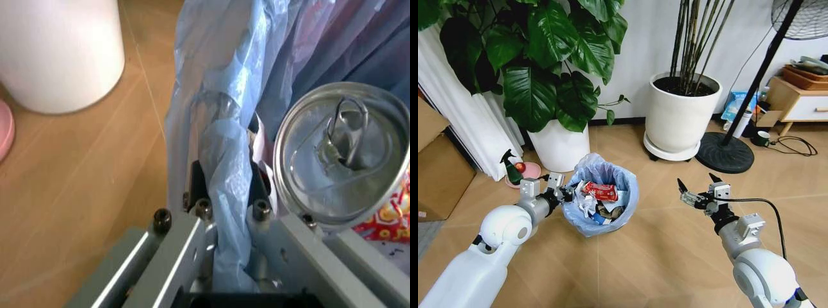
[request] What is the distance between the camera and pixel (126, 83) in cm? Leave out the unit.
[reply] 66.0
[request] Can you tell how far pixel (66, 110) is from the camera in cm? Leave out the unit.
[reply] 53.2
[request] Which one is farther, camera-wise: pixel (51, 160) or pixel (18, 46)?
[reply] pixel (51, 160)
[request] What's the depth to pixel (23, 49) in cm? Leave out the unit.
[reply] 41.2
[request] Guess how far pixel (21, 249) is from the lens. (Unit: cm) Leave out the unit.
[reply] 42.7
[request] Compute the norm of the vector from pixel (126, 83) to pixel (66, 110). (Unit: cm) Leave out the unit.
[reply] 18.9
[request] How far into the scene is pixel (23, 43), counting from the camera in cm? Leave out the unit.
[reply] 40.4
